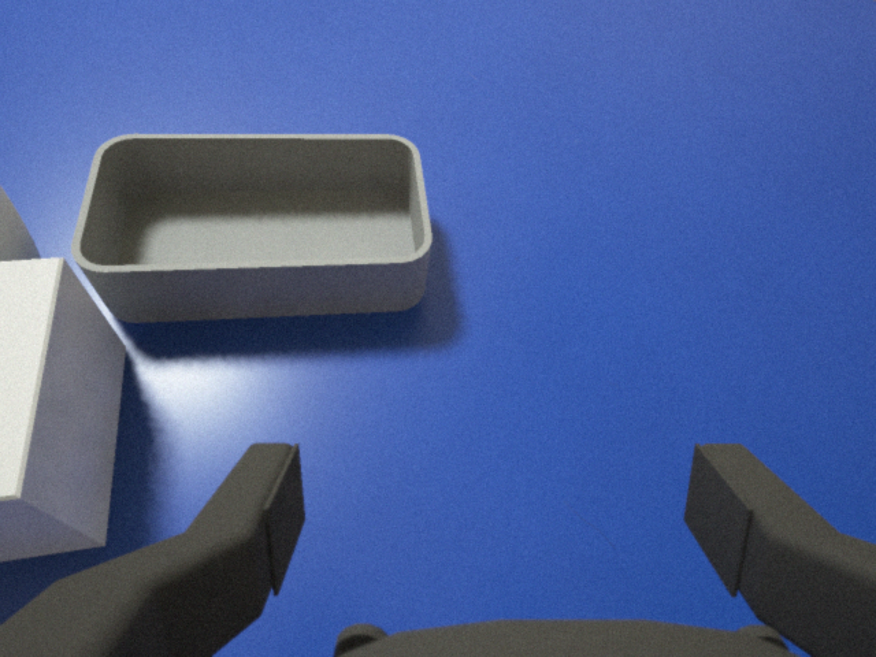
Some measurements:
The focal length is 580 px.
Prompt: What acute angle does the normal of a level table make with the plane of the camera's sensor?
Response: 58°.

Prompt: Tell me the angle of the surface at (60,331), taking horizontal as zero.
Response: 90°.

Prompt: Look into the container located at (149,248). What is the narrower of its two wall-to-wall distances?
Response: 6 centimeters.

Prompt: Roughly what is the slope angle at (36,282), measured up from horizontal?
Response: 0°.

